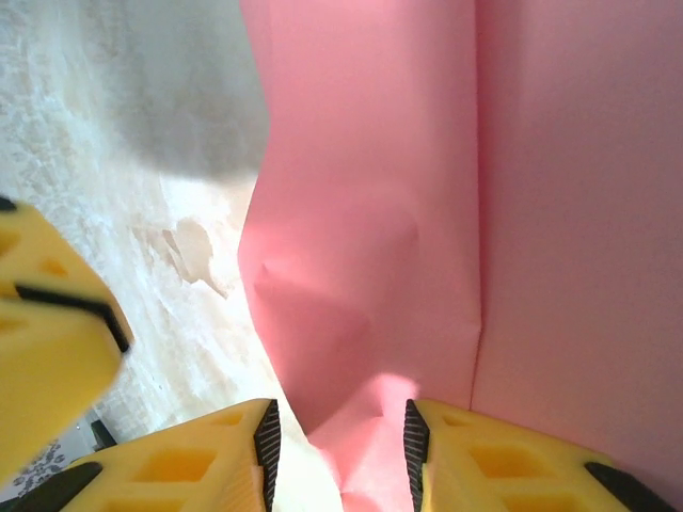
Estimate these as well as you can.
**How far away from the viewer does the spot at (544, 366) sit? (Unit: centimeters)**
6.8 centimeters

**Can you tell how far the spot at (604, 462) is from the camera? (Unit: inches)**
2.5 inches

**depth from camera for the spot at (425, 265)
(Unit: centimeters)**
7.7 centimeters

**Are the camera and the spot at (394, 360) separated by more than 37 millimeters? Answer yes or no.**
yes

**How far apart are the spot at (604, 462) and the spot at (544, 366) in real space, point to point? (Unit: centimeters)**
1.6 centimeters

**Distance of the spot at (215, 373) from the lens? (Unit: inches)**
6.9 inches

